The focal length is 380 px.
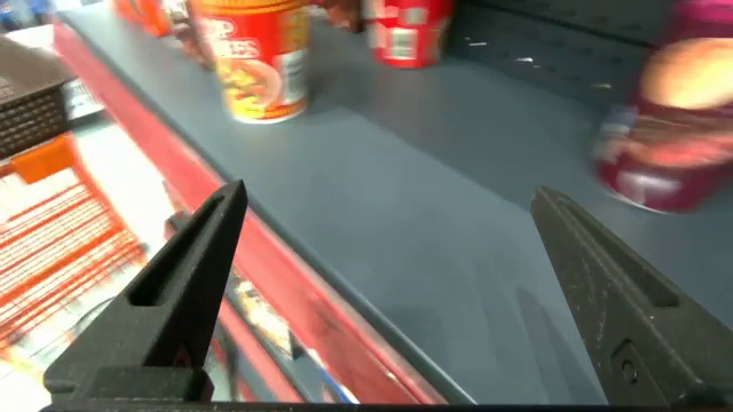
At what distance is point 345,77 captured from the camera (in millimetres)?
393

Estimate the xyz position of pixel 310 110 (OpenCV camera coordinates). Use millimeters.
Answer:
(-53, -86, 350)

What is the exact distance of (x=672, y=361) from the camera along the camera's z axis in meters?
0.07

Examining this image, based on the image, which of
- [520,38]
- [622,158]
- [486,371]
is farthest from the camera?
[520,38]

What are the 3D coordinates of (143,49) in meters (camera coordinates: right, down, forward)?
(-0.266, -0.182, 0.443)

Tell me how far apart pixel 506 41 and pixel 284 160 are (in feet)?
0.89

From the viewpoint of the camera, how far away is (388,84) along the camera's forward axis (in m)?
0.38

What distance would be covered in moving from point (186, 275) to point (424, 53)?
37.3 centimetres

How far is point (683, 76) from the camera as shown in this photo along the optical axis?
0.742 feet

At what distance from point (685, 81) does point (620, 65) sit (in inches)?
4.97

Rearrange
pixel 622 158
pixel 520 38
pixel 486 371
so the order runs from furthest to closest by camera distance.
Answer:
pixel 520 38, pixel 622 158, pixel 486 371

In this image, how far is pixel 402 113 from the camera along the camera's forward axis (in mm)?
347

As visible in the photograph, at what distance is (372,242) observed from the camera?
245 mm

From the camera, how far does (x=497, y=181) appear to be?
28.4cm

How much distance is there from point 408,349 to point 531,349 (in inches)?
2.53

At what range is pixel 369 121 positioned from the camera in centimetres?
33.9

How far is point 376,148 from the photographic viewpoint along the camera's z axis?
312 mm

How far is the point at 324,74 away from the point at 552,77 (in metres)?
0.23

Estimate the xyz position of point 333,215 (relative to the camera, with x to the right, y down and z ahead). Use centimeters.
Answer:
(-2.3, 0.9, 26.1)

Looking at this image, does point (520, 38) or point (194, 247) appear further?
point (520, 38)

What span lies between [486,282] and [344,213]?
10.3cm

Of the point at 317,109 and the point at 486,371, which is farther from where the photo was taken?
the point at 317,109

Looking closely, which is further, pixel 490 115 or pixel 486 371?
pixel 490 115
